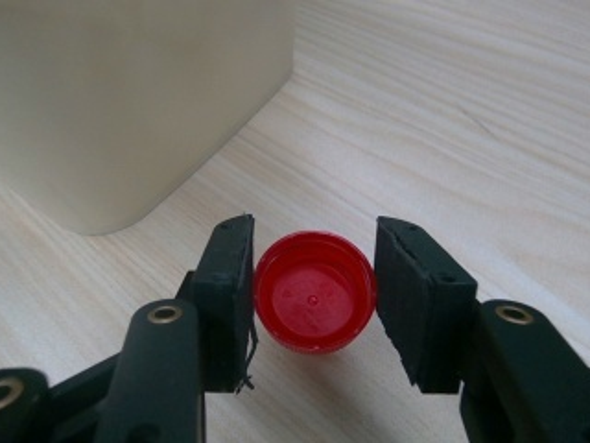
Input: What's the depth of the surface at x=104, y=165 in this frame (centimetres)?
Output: The estimated depth of the surface at x=104, y=165 from the camera is 12.6 centimetres.
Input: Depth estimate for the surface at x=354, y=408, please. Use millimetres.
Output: The camera is separated from the surface at x=354, y=408 by 121 millimetres.
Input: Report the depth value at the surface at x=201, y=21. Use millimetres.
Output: The surface at x=201, y=21 appears at a camera distance of 124 millimetres.
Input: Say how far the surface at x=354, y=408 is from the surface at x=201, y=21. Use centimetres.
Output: The surface at x=201, y=21 lies at a distance from the surface at x=354, y=408 of about 12.8 centimetres.
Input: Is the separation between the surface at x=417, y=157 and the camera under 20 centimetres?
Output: Yes
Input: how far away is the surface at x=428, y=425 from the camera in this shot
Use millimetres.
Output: From the lens, the surface at x=428, y=425 is about 119 millimetres away.
